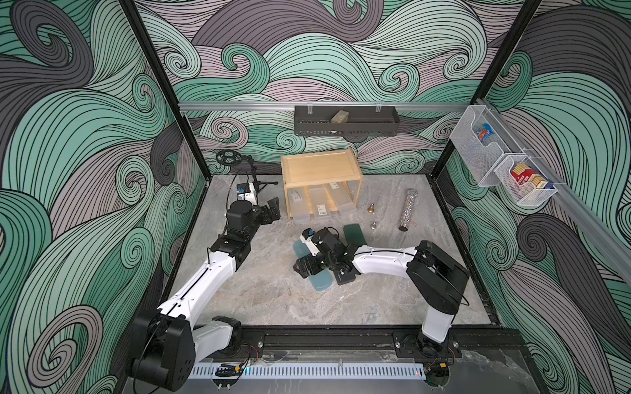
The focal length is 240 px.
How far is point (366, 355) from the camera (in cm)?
73.0
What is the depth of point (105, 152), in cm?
65.6
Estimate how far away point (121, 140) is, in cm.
71.2
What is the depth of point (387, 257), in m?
0.560
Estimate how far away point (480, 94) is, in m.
0.914
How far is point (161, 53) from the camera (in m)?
0.844
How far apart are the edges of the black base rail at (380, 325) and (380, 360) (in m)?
0.095
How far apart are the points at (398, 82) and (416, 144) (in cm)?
35.1
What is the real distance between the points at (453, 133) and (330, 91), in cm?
52.4
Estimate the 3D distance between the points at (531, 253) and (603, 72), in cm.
50.2
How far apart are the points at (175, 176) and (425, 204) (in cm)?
111.9
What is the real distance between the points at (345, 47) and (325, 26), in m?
0.096
